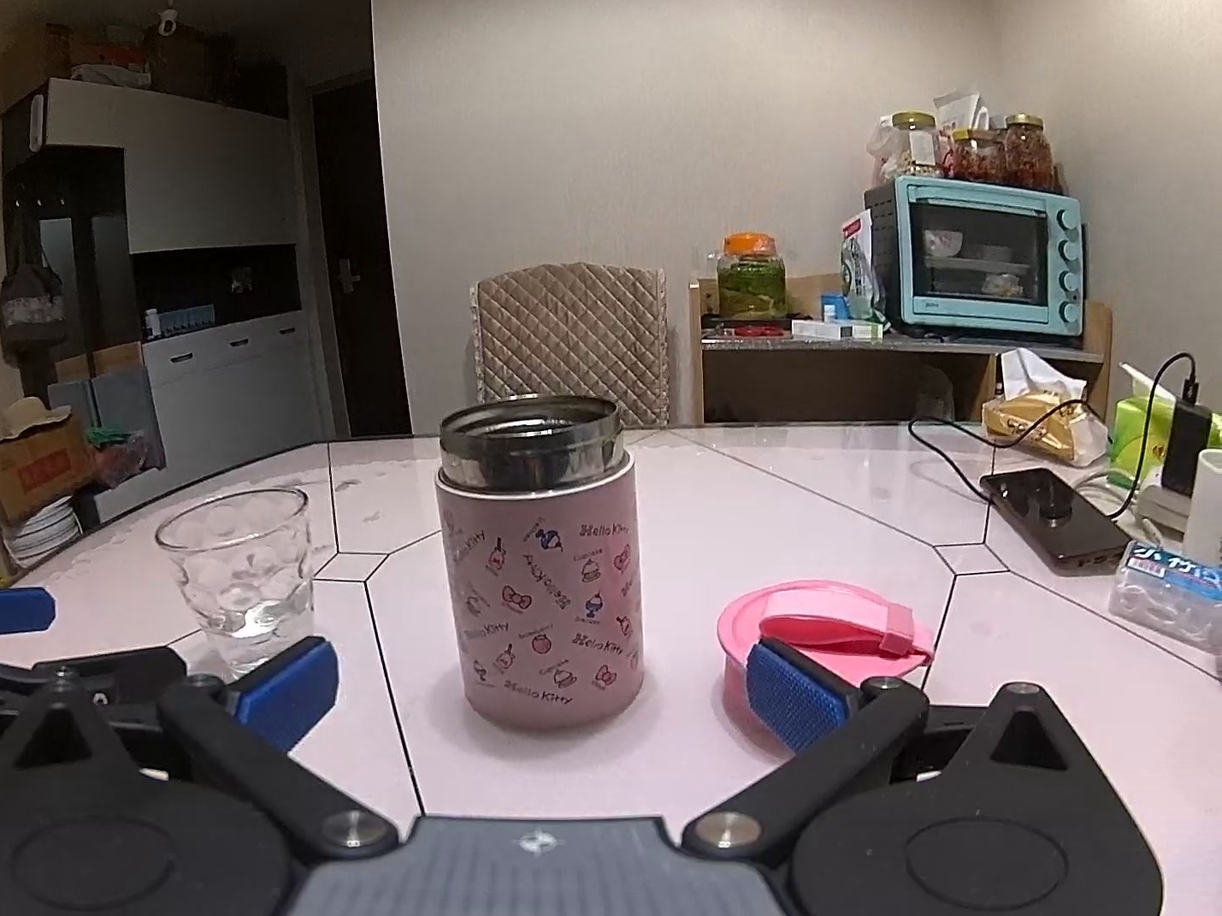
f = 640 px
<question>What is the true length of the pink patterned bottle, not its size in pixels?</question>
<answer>143 mm</answer>
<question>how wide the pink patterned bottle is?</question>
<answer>76 mm</answer>
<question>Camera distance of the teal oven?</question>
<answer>947 mm</answer>
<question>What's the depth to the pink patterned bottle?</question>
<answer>225 mm</answer>
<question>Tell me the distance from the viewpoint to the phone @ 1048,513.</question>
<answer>354 mm</answer>
